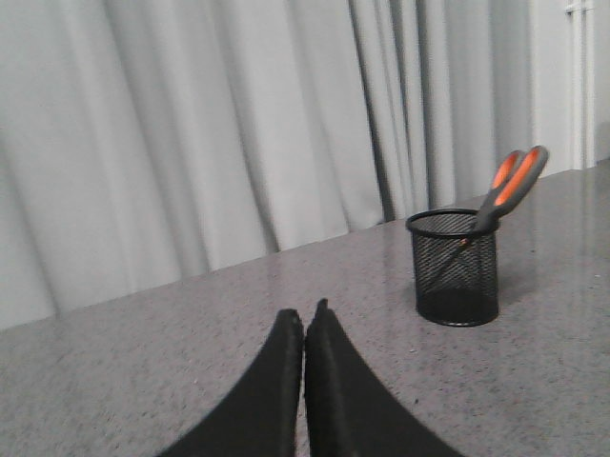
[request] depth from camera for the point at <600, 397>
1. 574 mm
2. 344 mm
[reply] 2
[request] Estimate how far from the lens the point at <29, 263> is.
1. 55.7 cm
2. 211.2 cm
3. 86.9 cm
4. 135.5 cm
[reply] 1
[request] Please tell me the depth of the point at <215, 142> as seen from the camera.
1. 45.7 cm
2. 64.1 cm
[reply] 2
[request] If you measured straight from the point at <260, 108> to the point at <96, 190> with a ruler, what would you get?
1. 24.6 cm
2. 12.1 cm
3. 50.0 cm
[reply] 1
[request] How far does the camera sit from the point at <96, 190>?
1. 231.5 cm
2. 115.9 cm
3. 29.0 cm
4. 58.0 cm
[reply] 4
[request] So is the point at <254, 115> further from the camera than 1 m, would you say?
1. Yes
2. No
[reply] 2
